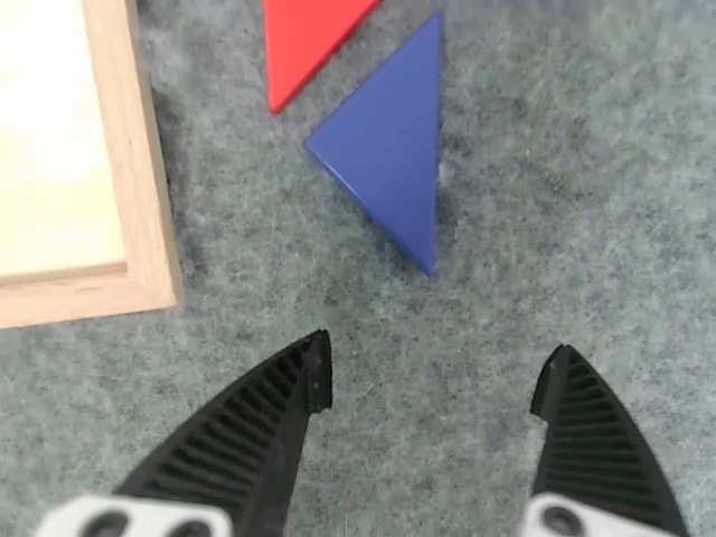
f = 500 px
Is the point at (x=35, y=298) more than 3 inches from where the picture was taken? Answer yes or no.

yes

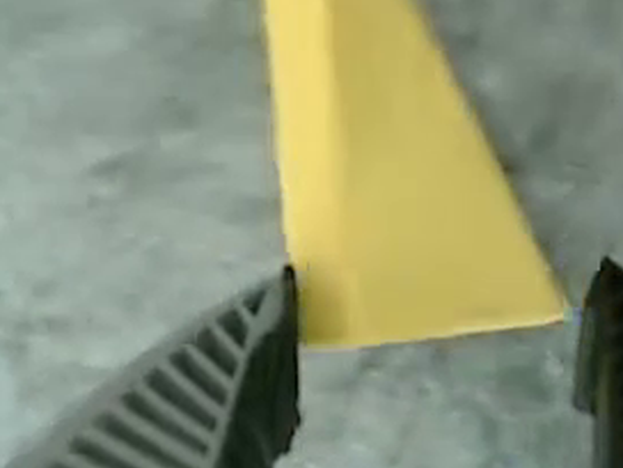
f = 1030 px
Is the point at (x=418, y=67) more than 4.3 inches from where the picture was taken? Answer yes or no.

yes

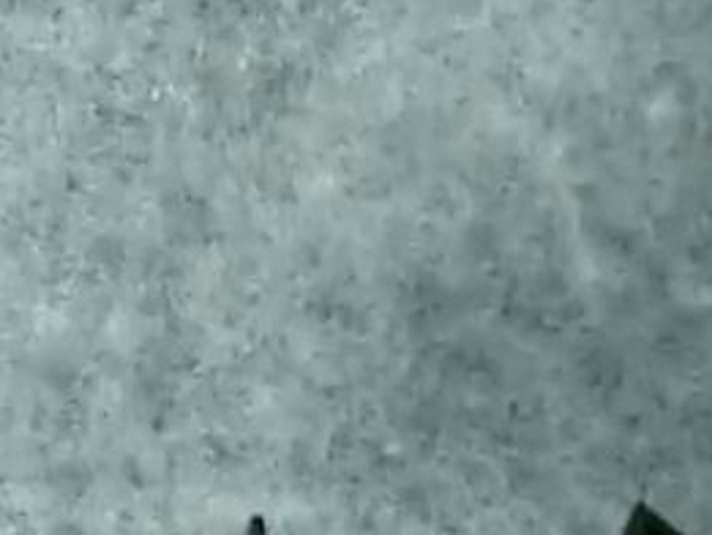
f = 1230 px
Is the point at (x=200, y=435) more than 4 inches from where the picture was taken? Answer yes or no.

yes

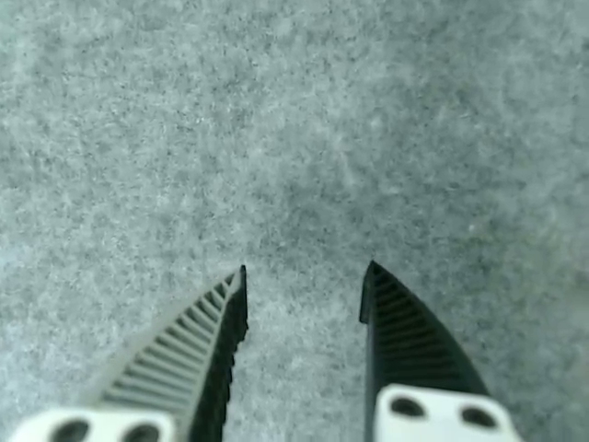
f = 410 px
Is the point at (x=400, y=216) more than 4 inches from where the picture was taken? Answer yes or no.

yes

